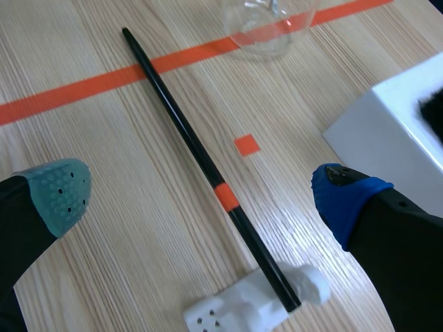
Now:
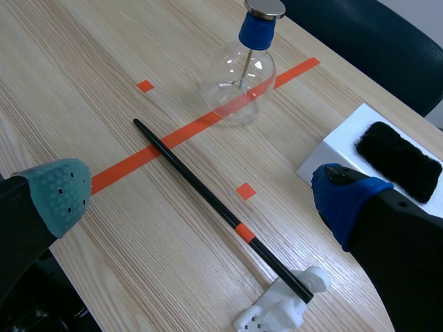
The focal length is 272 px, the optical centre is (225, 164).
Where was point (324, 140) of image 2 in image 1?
[373, 89]
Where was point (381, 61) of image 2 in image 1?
out of view
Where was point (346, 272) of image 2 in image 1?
[359, 279]
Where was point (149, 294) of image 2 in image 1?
[84, 248]
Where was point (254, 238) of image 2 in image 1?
[237, 207]
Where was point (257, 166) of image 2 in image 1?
[271, 116]
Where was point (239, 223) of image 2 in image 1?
[221, 182]
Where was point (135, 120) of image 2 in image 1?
[125, 30]
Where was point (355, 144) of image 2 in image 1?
[421, 104]
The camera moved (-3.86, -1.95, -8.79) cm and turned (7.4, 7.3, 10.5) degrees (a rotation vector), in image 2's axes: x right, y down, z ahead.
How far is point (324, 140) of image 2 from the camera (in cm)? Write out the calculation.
Match in image 1: (373, 89)
Lens distortion: small
Without the rotation = (373, 89) rotated by (-7.4, -7.3, -10.5) degrees = (316, 108)
Shift in y = 108 − 140 = -32 px
Pixels from centre = 108 − 164 = -56 px
Depth = (focal length × move down − pixels from centre × move ahead) / shift = (272 × (-1.95) − (-56) × (-8.79)) / (-32) = (-530.4 − 492.24) / (-32) = -1022.64 / (-32) = 32.0 cm
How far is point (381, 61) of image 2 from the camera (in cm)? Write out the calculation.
Match in image 1: out of view, so can't triangulate
Estimated depth ≈ 56.1 cm
